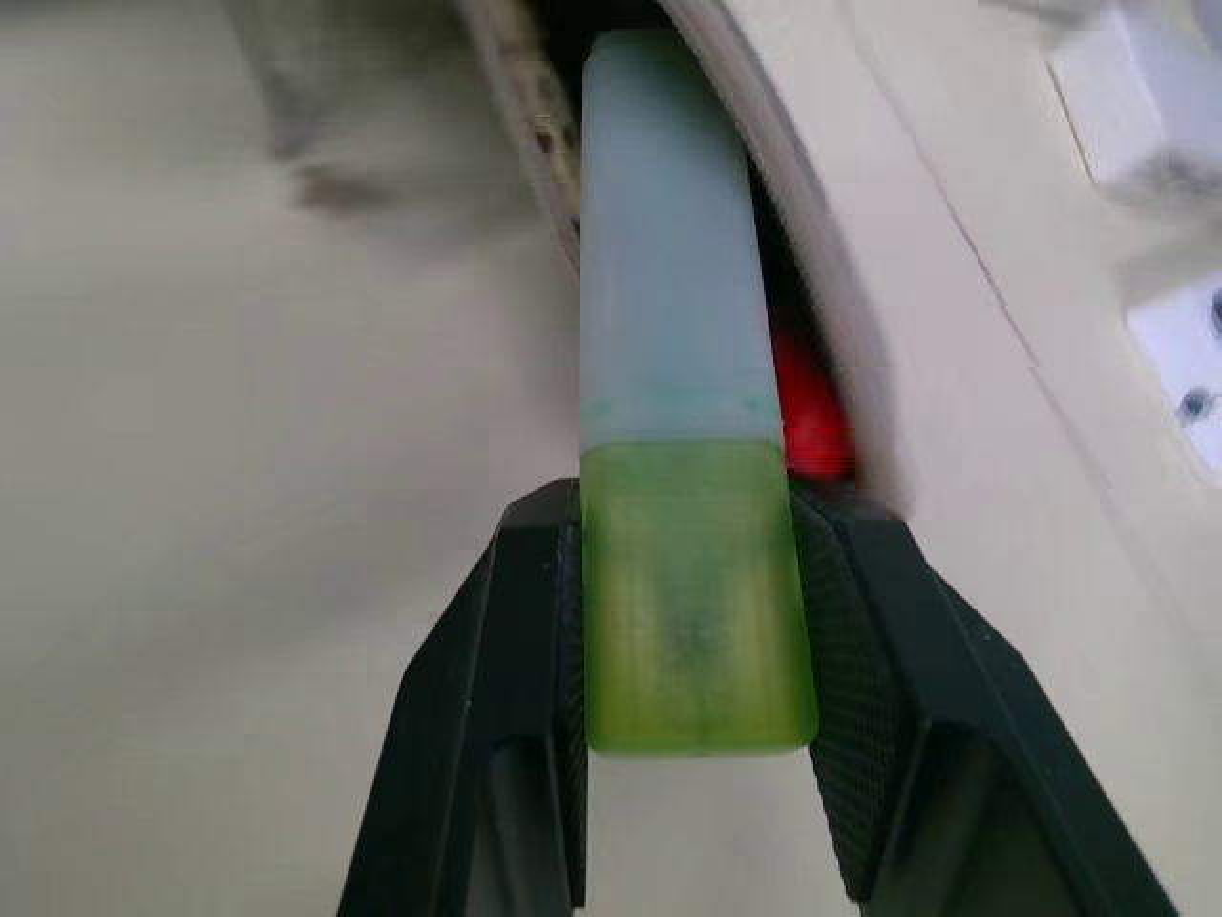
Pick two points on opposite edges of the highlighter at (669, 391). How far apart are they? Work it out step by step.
Physical size ~ 2.4 cm
Endpoints: (581, 395), (775, 388)
Size in pixels = sqrt((775 - 581)**2 + (395 - 388)**2) = 194 px
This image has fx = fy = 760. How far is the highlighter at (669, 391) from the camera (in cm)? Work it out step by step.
Depth = focal length * physical size / size in pixels = 760 * 2.4 / 194 = 9.4 cm
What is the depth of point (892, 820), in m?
0.063
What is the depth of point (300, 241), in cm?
14.6
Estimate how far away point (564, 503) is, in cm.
8.4
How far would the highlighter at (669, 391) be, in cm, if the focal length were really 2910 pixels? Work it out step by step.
Depth = focal length * physical size / size in pixels = 2910 * 2.4 / 194 = 36.0 cm
